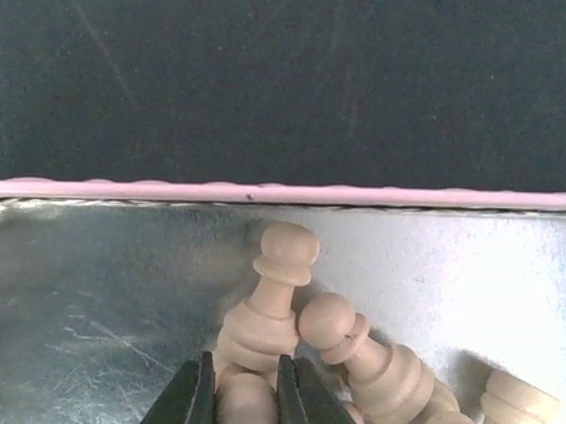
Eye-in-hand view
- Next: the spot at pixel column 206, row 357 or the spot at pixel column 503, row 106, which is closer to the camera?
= spot at pixel column 206, row 357
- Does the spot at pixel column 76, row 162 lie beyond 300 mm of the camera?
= No
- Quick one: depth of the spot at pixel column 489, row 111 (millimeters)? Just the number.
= 124
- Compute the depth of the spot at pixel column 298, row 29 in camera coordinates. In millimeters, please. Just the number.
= 119
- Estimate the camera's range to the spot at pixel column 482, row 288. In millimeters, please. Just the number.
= 121
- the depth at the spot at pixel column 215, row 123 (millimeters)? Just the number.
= 116
